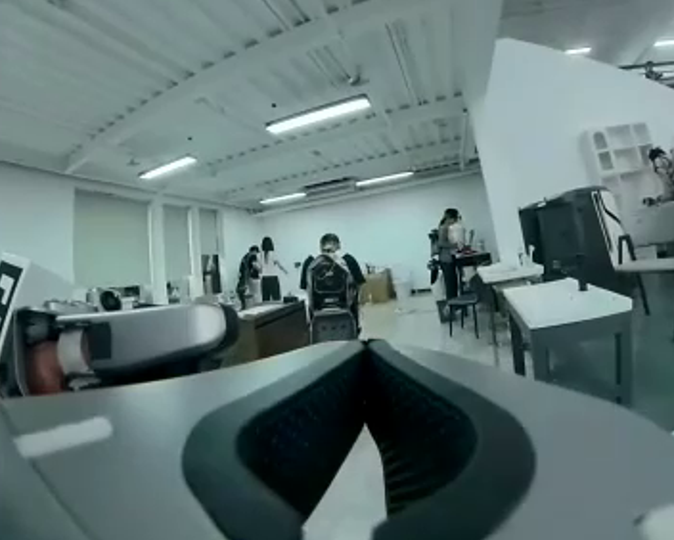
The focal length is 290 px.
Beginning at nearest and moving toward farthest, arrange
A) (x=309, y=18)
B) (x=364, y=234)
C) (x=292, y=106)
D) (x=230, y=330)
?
(x=230, y=330)
(x=309, y=18)
(x=292, y=106)
(x=364, y=234)

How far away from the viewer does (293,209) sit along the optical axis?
5388 mm

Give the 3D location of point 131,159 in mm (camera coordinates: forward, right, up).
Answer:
(3548, -3005, 1418)

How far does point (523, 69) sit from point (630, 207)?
2.398 metres

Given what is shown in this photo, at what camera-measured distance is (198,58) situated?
1.967 meters

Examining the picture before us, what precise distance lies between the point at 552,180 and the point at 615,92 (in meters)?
1.793

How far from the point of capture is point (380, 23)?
1.597 meters

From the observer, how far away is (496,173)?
2653mm

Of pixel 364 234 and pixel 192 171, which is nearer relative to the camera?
pixel 192 171

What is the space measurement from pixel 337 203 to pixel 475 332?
3585 millimetres

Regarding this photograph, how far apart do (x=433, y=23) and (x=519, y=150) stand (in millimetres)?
2072

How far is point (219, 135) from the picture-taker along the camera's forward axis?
3.468 meters

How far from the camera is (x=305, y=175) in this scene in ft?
16.250

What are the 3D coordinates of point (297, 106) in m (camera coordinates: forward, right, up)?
(2.995, -0.495, 1.866)

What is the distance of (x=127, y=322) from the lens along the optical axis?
136mm

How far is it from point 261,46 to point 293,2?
0.488 metres

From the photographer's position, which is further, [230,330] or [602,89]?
[602,89]

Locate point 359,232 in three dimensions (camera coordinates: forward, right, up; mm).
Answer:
(5504, 416, 706)

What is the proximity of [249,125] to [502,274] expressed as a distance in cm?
332.1

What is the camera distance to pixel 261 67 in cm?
199.9

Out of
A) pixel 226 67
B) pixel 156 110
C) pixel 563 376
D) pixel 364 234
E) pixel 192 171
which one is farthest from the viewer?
pixel 364 234

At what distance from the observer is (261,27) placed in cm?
172.7

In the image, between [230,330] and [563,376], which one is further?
[563,376]
